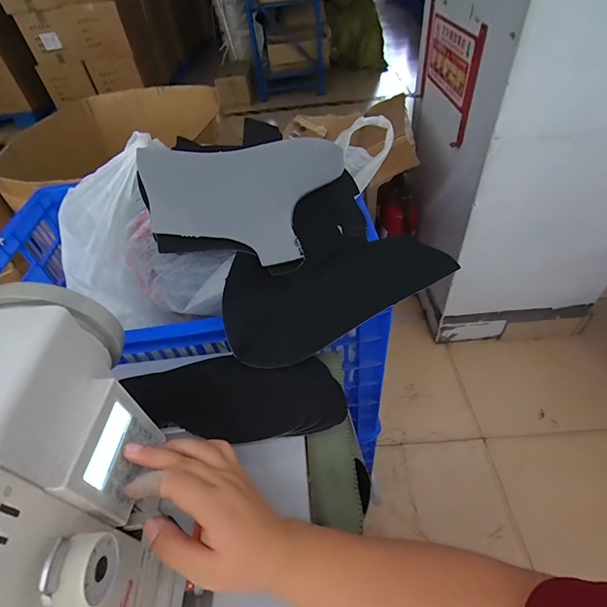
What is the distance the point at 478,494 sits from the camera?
102.5cm

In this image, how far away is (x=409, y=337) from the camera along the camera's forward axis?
1355 millimetres

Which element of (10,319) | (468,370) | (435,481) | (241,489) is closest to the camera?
(10,319)

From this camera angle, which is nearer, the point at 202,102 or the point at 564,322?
the point at 564,322

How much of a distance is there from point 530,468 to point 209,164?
46.98 inches

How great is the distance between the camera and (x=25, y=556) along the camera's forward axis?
0.657ft

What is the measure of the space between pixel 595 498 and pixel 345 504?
3.484 ft

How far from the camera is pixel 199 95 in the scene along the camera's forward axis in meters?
1.548

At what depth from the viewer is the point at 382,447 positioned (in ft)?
3.486

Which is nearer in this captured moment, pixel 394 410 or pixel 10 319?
pixel 10 319

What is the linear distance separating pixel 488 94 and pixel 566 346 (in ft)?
3.220

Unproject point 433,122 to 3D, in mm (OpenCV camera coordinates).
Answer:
(418, -581, 1154)

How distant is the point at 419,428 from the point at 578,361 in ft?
2.213

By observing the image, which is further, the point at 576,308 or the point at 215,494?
the point at 576,308

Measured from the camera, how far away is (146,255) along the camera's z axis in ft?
1.713

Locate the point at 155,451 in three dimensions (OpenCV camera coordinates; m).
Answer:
(-0.116, 0.116, 0.282)

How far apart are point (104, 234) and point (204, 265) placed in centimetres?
21.6

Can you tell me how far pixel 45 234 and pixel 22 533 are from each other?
728 millimetres

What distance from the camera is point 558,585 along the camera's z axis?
0.870 ft

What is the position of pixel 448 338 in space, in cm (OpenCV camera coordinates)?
(55.2, 13.2, 137.1)

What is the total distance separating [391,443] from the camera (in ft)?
3.540

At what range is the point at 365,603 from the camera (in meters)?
0.277

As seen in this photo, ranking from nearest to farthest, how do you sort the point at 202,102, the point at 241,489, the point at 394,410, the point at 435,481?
the point at 241,489
the point at 435,481
the point at 394,410
the point at 202,102
